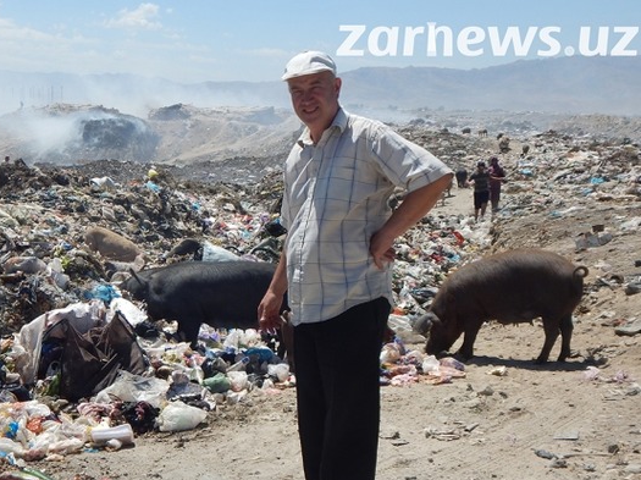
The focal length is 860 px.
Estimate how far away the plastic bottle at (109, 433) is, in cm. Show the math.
Edge pixels: (90, 439), (133, 433)
Real span ≈ 28.9 cm
Span in pixels = sqrt((133 - 90)^2 + (439 - 433)^2) = 43 px
Distance from the camera = focal length * real span / span in pixels = 860 * 28.9 / 43 = 578.0 cm
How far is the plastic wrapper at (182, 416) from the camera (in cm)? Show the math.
Edge pixels: (156, 422), (208, 413)
Real span ≈ 37.3 cm
Span in pixels = sqrt((208 - 156)^2 + (422 - 413)^2) = 53 px
Distance from the camera = focal length * real span / span in pixels = 860 * 37.3 / 53 = 605.2 cm
